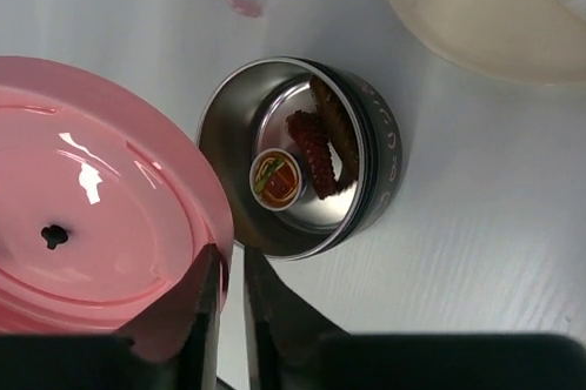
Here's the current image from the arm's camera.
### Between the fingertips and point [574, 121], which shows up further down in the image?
The fingertips are further down in the image.

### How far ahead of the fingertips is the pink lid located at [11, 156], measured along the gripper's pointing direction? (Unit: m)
0.023m more.

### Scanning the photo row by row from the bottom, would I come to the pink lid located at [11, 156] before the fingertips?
No.

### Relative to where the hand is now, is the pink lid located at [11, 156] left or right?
That's left.

